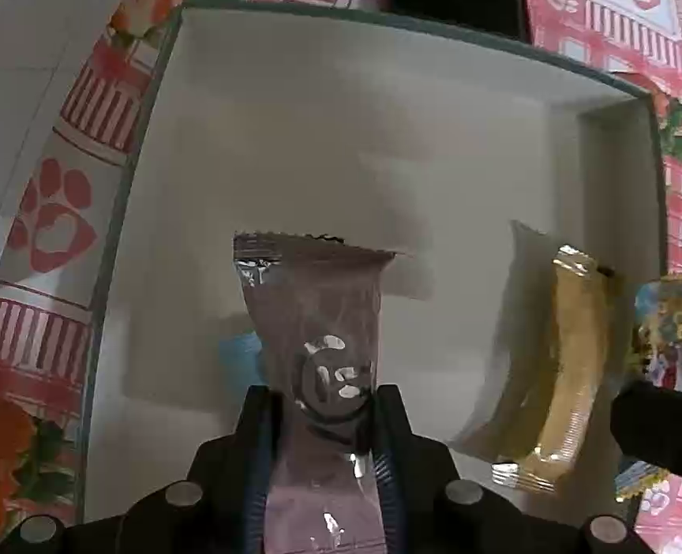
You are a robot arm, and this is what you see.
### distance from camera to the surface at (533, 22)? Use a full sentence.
The surface at (533, 22) has a depth from the camera of 0.219 m.

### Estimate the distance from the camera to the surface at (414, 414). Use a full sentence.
The photo places the surface at (414, 414) at a depth of 0.182 m.

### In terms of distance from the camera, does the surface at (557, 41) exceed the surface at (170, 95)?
Yes.

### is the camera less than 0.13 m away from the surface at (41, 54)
No.

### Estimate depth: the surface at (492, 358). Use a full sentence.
In camera coordinates, the surface at (492, 358) has a depth of 0.187 m.

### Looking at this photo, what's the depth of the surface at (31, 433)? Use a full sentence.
The estimated depth of the surface at (31, 433) from the camera is 0.169 m.

